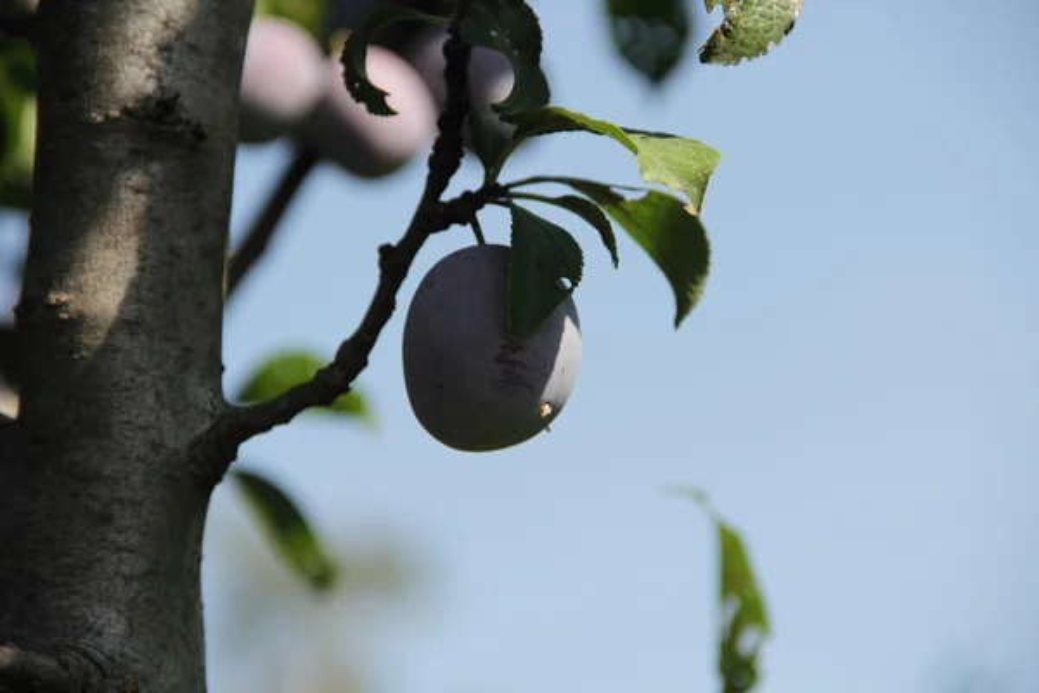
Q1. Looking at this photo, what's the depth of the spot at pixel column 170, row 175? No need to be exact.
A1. ~47 cm.

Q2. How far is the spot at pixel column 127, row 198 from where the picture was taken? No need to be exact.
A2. ~47 cm.

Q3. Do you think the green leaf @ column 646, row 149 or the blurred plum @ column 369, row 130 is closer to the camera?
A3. The green leaf.

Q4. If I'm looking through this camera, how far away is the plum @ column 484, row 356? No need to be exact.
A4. ~46 cm.

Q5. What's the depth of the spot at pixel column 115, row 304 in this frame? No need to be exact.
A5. ~46 cm.

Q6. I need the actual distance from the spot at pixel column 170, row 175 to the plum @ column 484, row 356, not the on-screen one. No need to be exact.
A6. ~8 cm.

